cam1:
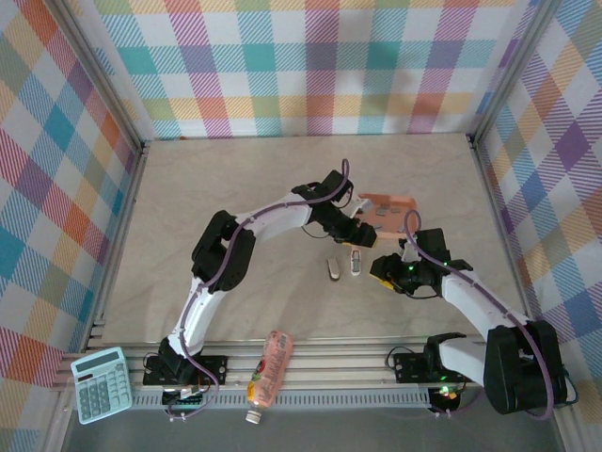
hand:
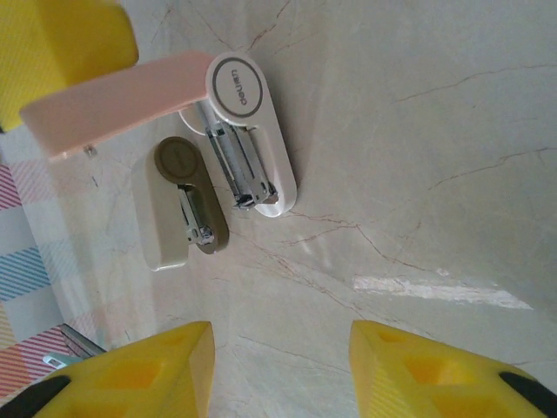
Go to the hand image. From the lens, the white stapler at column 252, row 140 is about 133 mm away.
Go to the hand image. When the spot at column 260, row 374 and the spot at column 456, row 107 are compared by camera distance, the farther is the spot at column 260, row 374.
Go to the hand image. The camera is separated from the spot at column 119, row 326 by 397 mm.
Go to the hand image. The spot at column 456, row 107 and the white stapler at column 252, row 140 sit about 71 mm from each other.
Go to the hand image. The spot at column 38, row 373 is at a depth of 672 mm.
